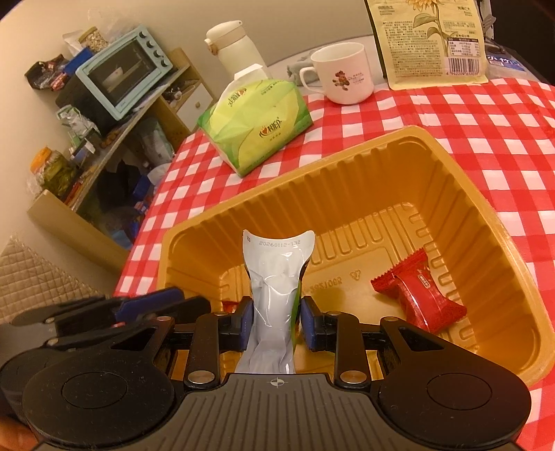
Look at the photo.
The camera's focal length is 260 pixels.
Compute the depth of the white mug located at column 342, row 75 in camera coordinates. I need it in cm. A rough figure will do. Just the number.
30
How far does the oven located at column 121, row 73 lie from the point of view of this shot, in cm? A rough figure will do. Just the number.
77
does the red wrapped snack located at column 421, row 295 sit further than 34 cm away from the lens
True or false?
false
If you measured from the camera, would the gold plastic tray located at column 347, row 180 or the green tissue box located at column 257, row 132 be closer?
gold plastic tray
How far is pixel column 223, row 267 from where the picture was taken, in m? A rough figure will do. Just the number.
0.28
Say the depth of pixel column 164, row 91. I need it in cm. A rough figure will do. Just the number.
94
